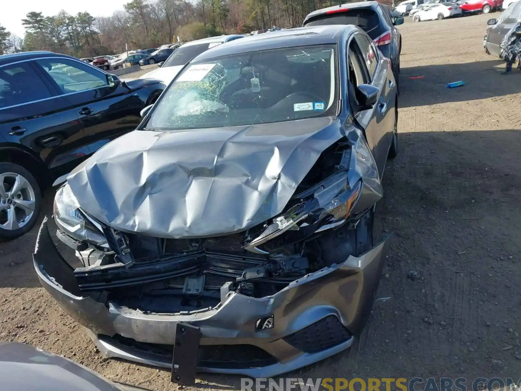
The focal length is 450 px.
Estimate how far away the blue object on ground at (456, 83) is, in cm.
951.6
